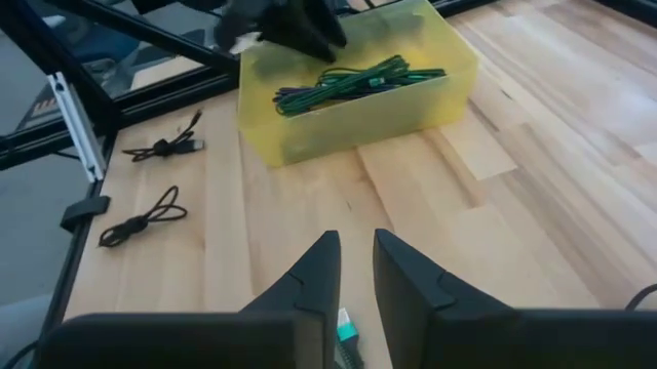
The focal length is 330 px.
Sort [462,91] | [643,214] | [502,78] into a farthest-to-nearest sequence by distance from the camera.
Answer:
[502,78] > [462,91] > [643,214]

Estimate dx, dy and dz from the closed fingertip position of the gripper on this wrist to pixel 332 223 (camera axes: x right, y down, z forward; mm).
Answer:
(-4, 17, 215)

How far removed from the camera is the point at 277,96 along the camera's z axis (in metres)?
0.455

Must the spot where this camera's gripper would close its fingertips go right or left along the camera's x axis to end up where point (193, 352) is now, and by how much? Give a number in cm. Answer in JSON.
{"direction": "left", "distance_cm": 2.5}

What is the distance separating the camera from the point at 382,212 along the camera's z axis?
32.0 cm

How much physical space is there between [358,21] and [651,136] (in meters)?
0.351

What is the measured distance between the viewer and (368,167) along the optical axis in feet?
1.179

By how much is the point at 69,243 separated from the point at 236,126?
0.247 meters

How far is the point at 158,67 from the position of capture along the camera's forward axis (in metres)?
0.641

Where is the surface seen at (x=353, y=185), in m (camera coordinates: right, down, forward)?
(0.029, -0.002, 0.348)

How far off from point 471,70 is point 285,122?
0.189 m

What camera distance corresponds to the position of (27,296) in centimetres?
36.7

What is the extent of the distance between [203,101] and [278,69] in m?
0.136

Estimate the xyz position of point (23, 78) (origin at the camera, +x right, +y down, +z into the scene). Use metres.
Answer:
(-2.592, -0.934, 2.832)

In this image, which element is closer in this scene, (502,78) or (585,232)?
(585,232)

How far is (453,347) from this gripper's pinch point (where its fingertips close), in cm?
5.7

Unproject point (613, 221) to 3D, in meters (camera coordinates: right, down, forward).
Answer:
(0.232, 0.028, 0.266)

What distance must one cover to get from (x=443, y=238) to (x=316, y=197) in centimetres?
13.2

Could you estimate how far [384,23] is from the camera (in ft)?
1.517

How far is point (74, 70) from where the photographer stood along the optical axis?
454 millimetres

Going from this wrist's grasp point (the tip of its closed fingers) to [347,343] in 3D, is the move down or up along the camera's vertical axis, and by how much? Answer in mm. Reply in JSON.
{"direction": "down", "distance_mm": 96}

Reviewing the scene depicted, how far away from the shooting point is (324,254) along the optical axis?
84 mm

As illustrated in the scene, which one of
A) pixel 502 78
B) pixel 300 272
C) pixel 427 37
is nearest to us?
pixel 300 272

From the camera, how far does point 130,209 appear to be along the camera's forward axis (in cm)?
40.2

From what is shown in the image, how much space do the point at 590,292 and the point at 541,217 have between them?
0.066m

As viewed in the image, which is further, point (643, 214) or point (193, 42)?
point (193, 42)

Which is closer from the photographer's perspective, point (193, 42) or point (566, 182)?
point (566, 182)
